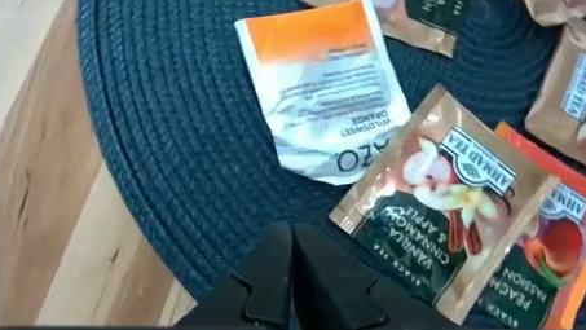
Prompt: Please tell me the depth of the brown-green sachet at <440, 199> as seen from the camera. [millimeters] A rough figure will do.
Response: 176 mm

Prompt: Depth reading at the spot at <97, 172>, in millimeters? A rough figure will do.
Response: 162 mm

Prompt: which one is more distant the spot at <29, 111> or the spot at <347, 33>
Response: the spot at <347, 33>

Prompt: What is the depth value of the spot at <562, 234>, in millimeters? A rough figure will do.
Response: 183 mm

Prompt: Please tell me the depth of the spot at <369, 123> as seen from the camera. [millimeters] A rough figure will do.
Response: 182 mm

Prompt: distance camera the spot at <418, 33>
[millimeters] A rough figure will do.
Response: 196 mm

